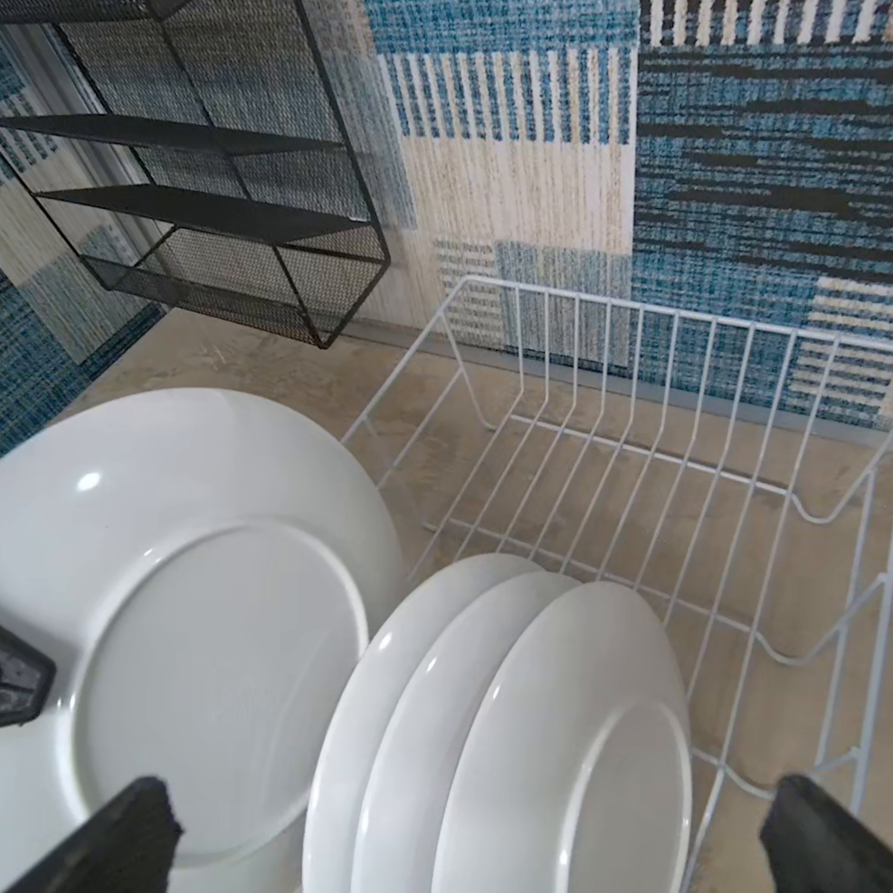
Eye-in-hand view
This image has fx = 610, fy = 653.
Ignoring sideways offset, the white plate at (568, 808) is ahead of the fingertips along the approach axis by 3.5 inches.
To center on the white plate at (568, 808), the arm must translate right.
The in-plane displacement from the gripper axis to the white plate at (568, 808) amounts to 1.5 inches to the right and 4.7 inches down.
